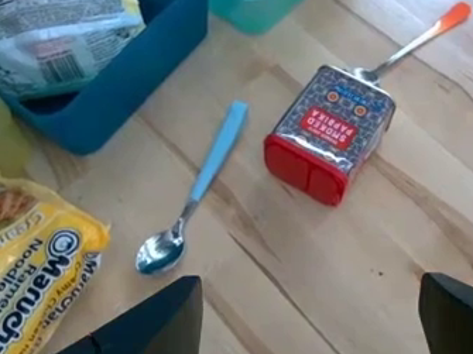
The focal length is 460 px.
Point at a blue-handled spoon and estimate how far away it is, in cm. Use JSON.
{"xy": [161, 251], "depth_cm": 32.1}
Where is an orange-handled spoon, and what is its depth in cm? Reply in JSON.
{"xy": [453, 19], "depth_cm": 41.8}
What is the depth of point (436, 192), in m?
0.353
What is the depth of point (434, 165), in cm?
36.1
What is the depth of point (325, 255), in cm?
33.4
